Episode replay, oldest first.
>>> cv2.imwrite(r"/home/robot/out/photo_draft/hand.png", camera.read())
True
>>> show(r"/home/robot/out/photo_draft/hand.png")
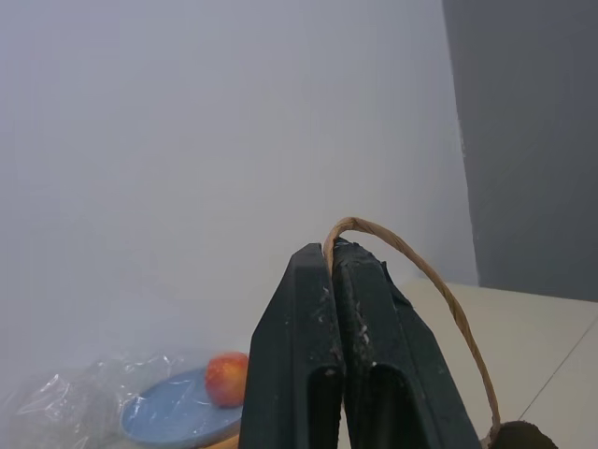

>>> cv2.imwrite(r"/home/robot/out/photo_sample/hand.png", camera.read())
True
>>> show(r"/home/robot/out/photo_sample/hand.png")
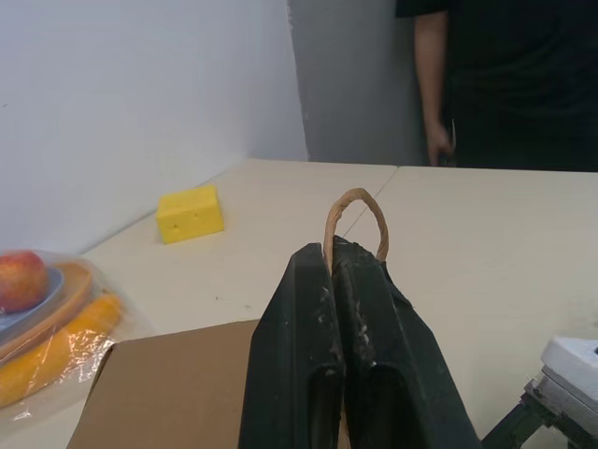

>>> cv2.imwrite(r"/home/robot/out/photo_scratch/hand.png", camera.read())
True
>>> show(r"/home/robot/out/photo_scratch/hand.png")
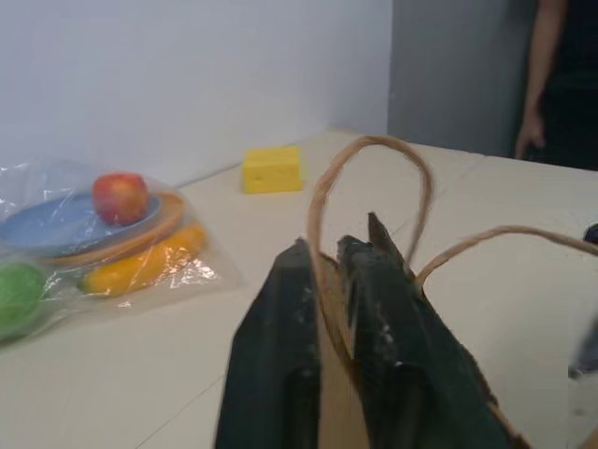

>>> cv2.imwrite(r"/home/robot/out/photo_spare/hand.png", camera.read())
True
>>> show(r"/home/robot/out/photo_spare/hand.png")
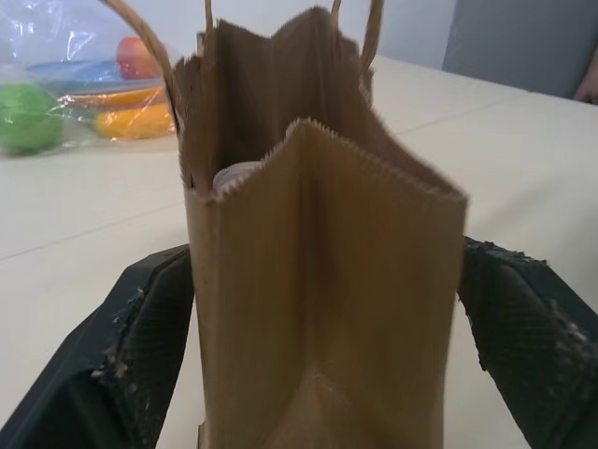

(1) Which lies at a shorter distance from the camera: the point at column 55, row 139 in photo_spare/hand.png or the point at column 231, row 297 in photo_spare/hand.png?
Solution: the point at column 231, row 297 in photo_spare/hand.png
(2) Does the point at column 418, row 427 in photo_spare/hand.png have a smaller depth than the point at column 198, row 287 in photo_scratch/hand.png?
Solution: yes
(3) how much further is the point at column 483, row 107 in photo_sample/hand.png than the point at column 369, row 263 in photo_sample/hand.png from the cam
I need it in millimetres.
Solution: 810mm
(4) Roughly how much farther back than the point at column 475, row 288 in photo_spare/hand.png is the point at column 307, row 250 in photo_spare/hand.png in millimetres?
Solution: 20mm
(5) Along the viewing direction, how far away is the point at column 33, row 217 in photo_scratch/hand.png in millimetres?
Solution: 444mm
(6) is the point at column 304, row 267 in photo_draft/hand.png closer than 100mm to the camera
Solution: yes
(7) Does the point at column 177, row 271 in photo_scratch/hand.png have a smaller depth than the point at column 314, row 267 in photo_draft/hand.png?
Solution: no
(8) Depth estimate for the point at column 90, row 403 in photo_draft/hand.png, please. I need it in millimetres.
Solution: 454mm
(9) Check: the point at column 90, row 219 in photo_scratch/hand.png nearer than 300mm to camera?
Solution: no
